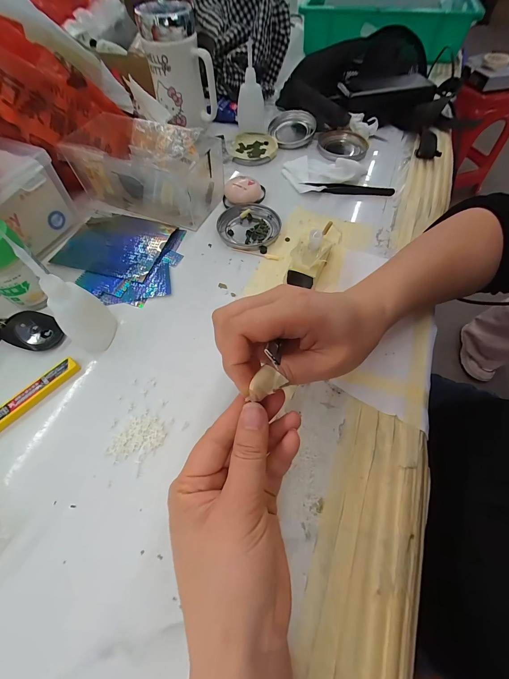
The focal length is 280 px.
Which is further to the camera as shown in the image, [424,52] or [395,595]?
[424,52]

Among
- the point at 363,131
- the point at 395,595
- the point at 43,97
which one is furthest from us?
the point at 363,131

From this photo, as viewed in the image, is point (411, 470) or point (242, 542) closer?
point (242, 542)

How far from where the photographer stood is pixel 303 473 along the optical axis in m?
0.215

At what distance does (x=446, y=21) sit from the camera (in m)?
0.549

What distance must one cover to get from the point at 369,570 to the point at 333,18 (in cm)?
99.8

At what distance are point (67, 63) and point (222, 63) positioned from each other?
1.004 feet

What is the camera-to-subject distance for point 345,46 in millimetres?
506

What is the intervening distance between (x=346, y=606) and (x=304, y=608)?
27mm

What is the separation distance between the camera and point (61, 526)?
0.657 ft

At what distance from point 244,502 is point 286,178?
418 millimetres

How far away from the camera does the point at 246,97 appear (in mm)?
432

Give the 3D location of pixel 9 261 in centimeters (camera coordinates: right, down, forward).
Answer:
(-22.4, -7.1, 25.2)

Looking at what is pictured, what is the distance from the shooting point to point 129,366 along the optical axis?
0.851 ft

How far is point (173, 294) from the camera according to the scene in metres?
0.304

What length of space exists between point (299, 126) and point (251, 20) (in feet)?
0.707

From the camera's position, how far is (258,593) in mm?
128

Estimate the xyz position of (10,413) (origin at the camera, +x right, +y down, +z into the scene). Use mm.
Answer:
(-206, 62, 232)

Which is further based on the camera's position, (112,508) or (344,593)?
(112,508)

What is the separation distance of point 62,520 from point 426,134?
655 millimetres

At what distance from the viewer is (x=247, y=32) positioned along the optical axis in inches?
18.41

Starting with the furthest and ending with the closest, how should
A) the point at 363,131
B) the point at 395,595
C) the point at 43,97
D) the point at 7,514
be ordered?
the point at 363,131 > the point at 43,97 > the point at 7,514 > the point at 395,595

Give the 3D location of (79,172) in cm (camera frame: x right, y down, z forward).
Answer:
(-22.5, -21.5, 35.4)
